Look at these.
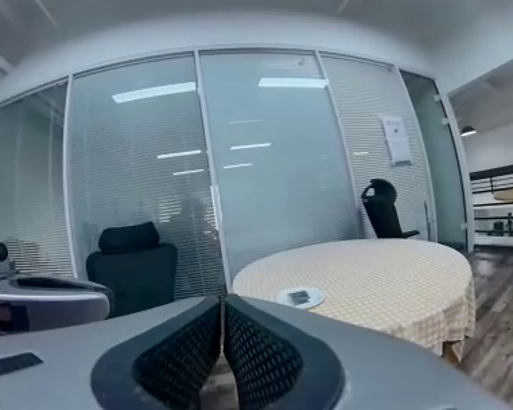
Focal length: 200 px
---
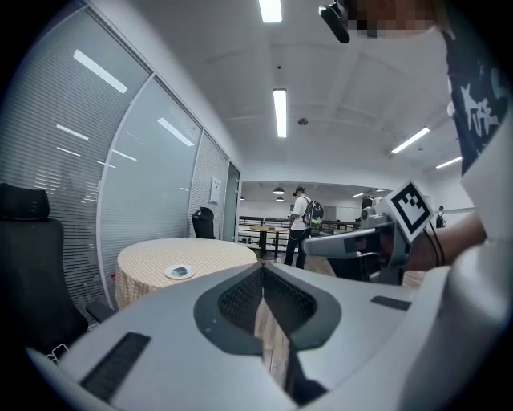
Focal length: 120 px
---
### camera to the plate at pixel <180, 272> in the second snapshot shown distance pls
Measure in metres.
0.47

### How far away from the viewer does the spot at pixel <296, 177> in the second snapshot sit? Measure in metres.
3.46

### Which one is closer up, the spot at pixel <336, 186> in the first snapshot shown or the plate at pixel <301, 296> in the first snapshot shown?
plate at pixel <301, 296> in the first snapshot shown

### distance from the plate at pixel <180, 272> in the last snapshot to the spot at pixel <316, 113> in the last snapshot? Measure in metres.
3.76

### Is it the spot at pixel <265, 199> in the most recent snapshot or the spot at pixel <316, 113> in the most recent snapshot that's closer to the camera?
spot at pixel <316, 113> in the most recent snapshot

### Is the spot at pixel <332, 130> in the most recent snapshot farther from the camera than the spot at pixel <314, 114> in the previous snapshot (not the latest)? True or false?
True

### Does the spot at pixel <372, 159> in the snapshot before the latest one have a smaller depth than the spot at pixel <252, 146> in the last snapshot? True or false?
True

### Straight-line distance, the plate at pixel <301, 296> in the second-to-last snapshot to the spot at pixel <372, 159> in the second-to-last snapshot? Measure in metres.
1.52

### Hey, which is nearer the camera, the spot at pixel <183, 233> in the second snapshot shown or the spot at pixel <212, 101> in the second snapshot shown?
spot at pixel <183, 233> in the second snapshot shown

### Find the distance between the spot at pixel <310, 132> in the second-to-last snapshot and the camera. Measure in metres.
1.53

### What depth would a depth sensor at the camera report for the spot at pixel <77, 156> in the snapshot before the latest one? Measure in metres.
1.11

